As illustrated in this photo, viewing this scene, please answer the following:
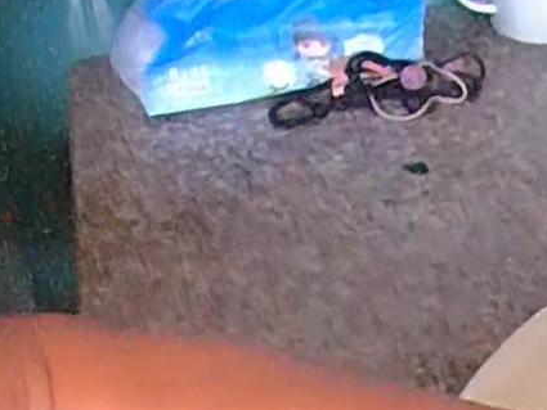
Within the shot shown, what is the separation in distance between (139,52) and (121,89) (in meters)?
0.029

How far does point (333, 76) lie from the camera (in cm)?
56.0

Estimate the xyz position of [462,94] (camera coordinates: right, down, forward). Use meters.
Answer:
(0.116, -0.068, 0.554)

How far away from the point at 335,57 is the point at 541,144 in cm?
13.6

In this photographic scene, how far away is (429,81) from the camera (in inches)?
22.11

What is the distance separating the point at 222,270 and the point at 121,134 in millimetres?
151

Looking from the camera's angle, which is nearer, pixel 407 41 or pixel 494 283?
pixel 494 283

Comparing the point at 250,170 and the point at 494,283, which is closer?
the point at 494,283

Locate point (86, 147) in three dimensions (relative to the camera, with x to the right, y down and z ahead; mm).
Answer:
(-119, -37, 564)

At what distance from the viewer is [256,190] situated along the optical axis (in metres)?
0.504

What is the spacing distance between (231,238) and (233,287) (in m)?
0.036

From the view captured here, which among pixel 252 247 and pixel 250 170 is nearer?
pixel 252 247

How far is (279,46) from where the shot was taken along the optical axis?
22.14 inches

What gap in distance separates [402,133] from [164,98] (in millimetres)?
149

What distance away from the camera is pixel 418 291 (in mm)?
430

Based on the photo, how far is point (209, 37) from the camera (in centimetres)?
55.7

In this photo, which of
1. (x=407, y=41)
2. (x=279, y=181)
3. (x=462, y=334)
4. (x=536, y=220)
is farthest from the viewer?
(x=407, y=41)

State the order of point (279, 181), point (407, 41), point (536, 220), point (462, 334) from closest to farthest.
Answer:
point (462, 334) < point (536, 220) < point (279, 181) < point (407, 41)

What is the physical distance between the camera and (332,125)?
1.806ft

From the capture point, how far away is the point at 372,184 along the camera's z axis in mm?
495

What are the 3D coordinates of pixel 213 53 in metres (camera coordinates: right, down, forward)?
(-0.038, -0.095, 0.560)

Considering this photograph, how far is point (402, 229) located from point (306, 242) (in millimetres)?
50

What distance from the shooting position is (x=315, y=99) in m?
0.561
